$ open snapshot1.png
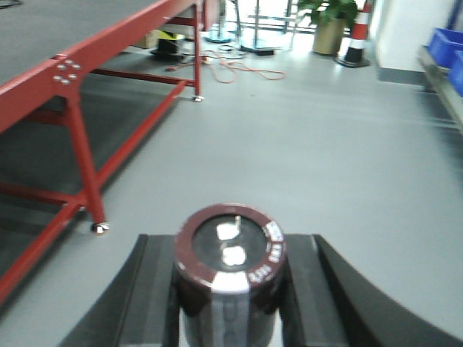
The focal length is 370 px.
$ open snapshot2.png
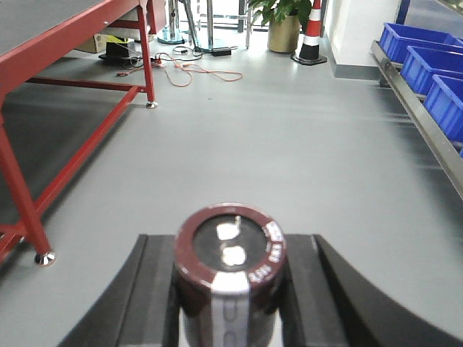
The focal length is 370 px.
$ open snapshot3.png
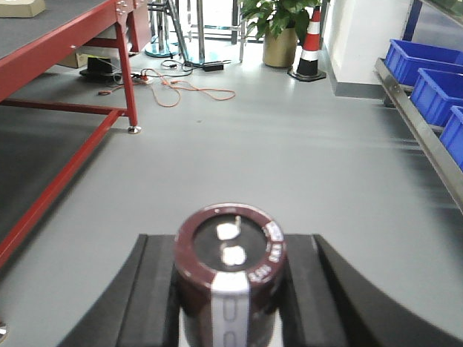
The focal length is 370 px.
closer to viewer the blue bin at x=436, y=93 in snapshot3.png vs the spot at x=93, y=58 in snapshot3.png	blue bin at x=436, y=93 in snapshot3.png
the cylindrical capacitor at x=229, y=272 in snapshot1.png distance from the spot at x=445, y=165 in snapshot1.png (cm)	229
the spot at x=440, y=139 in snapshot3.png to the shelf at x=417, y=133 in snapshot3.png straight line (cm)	17
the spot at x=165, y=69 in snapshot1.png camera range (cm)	302
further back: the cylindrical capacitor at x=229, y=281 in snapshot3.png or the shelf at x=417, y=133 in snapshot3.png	shelf
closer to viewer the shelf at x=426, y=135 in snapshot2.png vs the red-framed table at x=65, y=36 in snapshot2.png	red-framed table
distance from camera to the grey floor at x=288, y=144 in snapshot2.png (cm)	216
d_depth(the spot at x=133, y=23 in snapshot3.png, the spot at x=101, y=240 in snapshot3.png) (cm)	48
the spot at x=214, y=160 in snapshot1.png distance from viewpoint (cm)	202
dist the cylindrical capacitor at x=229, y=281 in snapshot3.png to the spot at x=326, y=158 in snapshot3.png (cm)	206
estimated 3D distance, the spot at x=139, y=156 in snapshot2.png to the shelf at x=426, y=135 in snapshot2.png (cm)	145
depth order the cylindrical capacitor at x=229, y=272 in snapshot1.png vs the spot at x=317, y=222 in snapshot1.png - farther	spot at x=317, y=222 in snapshot1.png
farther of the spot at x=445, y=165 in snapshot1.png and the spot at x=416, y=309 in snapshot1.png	spot at x=445, y=165 in snapshot1.png
